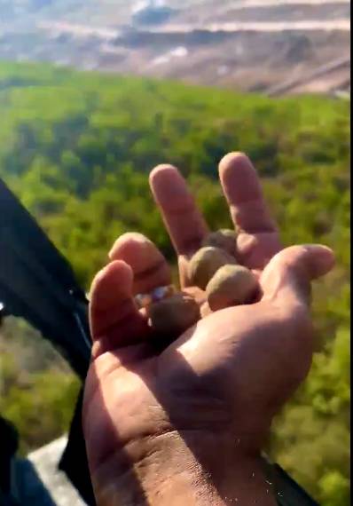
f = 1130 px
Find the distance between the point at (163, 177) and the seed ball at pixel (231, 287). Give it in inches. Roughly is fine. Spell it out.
Four inches
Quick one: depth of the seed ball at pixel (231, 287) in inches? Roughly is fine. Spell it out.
Twenty inches
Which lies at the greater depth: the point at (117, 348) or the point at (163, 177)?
The point at (163, 177)
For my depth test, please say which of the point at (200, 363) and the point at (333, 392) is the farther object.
The point at (333, 392)
